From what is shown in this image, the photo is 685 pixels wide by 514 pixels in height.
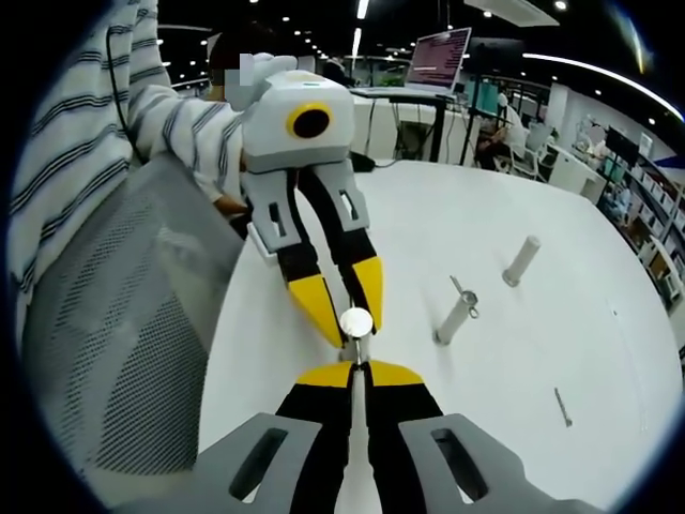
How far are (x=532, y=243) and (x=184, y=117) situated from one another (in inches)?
16.08

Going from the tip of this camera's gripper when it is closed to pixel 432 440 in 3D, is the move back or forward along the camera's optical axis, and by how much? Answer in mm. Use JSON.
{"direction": "back", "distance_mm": 81}

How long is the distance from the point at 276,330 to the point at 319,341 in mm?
41

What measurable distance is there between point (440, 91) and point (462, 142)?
144.6 cm

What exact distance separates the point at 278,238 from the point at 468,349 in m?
0.18

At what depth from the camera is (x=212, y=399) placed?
136mm

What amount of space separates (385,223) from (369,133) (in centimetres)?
173.1

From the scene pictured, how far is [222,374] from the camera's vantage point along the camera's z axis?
15.5cm

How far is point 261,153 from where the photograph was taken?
0.396ft

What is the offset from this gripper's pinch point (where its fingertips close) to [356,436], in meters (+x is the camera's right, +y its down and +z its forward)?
(-0.001, 0.063, 0.004)

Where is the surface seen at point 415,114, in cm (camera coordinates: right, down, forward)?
(49.9, -118.7, 149.5)

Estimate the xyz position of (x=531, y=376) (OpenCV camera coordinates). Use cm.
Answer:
(17.3, 11.0, 14.9)

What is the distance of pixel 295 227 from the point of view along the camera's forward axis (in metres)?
0.14

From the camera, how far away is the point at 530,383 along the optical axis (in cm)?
14.4

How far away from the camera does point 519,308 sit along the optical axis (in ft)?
0.68

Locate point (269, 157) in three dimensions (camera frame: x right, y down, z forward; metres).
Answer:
(-0.053, -0.066, 0.127)

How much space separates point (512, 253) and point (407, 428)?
0.31 meters

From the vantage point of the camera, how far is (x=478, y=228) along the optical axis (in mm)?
310

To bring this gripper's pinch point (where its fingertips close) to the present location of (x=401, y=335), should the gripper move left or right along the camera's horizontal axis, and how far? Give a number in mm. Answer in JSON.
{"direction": "right", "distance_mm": 39}

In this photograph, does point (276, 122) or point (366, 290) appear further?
point (366, 290)

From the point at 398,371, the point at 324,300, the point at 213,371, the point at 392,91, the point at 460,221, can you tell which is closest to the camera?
the point at 398,371

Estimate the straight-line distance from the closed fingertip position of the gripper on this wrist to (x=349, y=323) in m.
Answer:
0.03

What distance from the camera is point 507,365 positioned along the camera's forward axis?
0.16 m

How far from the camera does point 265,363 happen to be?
0.549 feet

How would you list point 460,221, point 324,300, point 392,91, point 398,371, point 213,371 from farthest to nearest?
point 392,91
point 460,221
point 213,371
point 324,300
point 398,371

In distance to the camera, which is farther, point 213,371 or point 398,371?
point 213,371

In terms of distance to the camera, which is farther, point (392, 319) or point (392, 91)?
point (392, 91)
